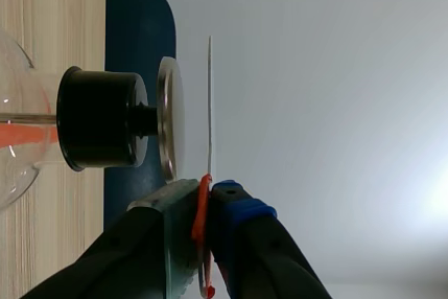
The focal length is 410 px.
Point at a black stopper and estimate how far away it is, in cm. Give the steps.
Location: (105, 118)
Edges: (107, 72), (107, 166)
Size in the image = 166 - 72 = 94 px
True size: about 3.4 cm
Distance from the camera = focal length * true size / size in the image = 410 * 3.4 / 94 = 14.8 cm
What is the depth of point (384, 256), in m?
2.137
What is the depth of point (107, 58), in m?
0.604
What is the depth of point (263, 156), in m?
1.450
